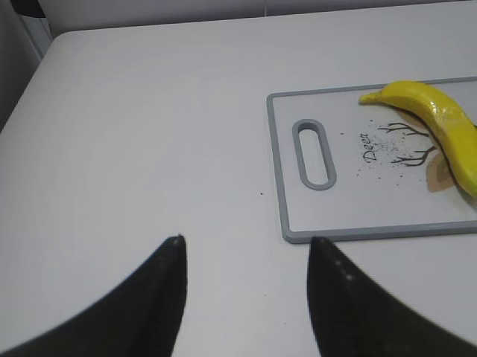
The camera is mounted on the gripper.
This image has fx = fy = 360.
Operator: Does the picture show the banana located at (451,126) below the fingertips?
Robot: no
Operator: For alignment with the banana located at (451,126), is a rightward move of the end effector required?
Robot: yes
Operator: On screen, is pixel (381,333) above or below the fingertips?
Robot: below
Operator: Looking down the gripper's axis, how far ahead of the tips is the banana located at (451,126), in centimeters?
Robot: 29.7 cm
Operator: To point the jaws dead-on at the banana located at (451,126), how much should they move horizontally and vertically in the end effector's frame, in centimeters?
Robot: right: 22.8 cm and down: 2.7 cm
